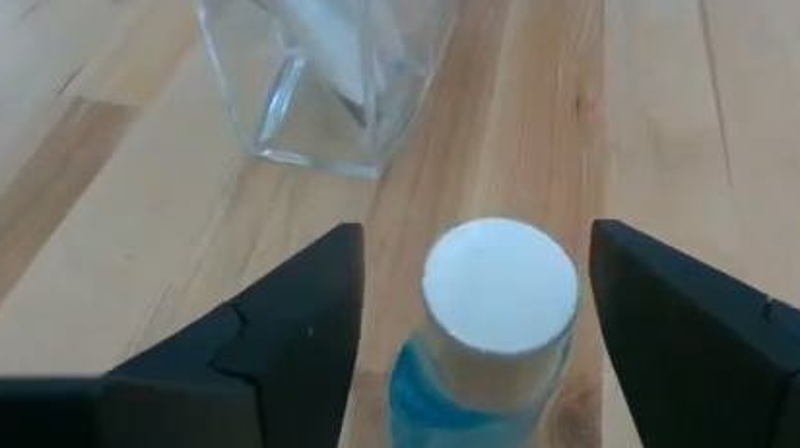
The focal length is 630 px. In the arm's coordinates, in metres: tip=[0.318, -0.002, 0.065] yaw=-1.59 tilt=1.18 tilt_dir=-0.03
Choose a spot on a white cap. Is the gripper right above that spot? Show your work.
White cap: pixel (496, 303)
Where the gripper would land: (464, 429)
Gap right in the image ≈ -0.001 m
Gap up in the image ≈ -0.019 m (measured parallel to the ground, though from here the point appears above the landing spot)
Image right, in the arm's axes = (cos(yaw), sin(yaw)) = (cos(-1.59), sin(-1.59)) = (-0.019, -1.000)
Image up, in the arm's axes = (-sin(yaw), cos(yaw)) = (1.000, -0.019)
Move = gap right × image right + gap up × image up = -0.001 × (-0.019, -1.000) + (-0.019) × (1.000, -0.019) = (-0.019, 0.001) m
Goal = tip + move = (0.318, -0.002) + (-0.019, 0.001) = (0.299, -0.001) m
Distance to move = √((-0.019)² + 0.001²) = 0.019 m
Lined up (within 0.02 m)? 0.019 < 0.02, so yes
